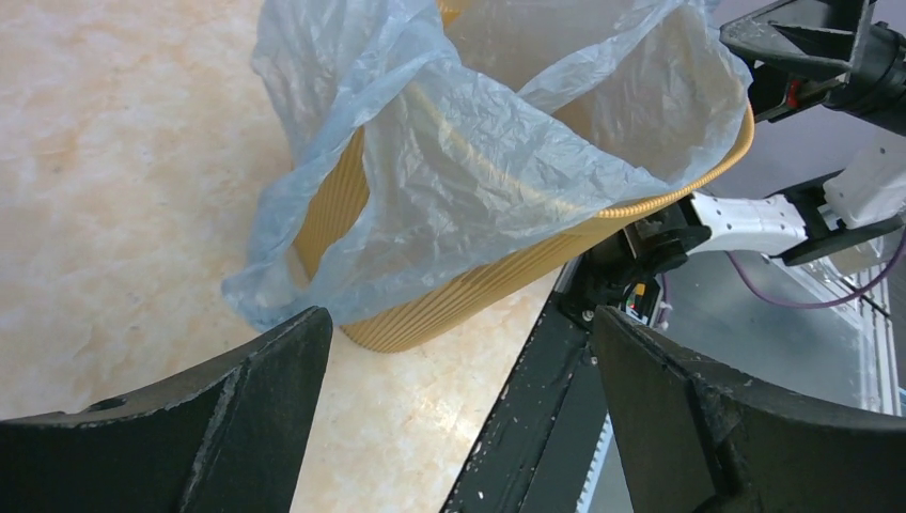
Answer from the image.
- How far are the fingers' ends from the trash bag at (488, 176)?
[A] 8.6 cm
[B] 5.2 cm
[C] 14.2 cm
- B
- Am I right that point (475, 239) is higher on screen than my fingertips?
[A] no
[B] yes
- B
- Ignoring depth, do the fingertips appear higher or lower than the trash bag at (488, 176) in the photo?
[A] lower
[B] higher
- A
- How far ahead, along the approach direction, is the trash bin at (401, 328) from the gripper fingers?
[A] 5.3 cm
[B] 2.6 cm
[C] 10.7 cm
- C
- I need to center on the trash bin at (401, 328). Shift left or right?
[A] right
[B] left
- B
